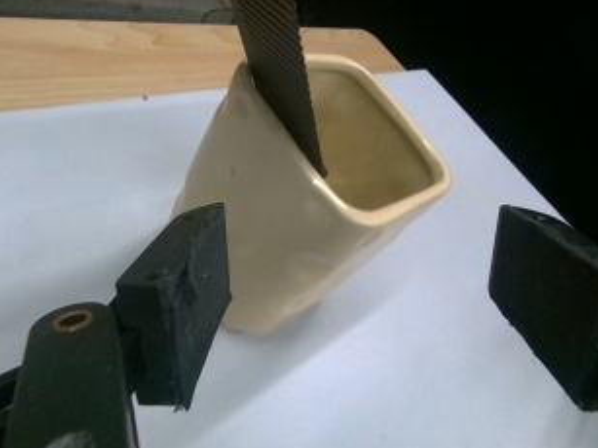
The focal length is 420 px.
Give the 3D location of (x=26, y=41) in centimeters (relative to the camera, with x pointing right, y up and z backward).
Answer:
(-18.1, 12.1, -28.9)

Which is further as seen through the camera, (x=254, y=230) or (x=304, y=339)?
(x=304, y=339)

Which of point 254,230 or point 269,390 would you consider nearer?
point 254,230

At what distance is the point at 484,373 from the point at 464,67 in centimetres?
108.2

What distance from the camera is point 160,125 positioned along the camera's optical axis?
275mm

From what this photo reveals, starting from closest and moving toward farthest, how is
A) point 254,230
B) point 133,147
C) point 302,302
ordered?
point 254,230, point 302,302, point 133,147

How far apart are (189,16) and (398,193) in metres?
1.671

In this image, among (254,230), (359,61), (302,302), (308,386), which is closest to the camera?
(254,230)

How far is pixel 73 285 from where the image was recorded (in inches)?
7.66

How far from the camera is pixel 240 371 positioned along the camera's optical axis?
0.207 metres

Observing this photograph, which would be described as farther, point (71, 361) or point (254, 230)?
point (254, 230)

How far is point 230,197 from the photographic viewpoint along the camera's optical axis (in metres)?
0.170

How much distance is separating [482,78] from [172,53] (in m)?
1.016

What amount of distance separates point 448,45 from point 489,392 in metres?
1.132

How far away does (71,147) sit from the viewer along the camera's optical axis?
9.29 inches

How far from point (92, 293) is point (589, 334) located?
0.629 feet

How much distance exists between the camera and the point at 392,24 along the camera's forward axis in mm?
1291

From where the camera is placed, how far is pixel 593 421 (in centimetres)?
30.7

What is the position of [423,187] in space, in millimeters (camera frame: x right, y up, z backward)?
(56, 16, -188)

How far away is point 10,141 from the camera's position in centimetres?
22.2

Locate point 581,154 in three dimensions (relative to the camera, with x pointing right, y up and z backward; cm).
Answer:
(69.1, 16.9, -99.9)

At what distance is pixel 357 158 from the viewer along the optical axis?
0.219m

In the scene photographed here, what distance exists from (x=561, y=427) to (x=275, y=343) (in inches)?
8.85
